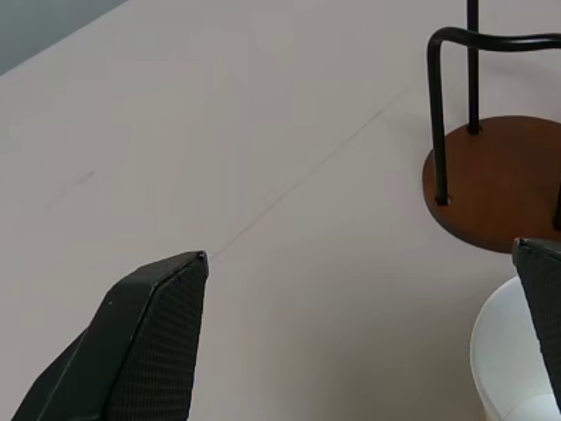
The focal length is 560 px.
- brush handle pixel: no brush handle in this image
- far object the spot at pixel (408, 114) vs the spot at pixel (40, 61): spot at pixel (40, 61)
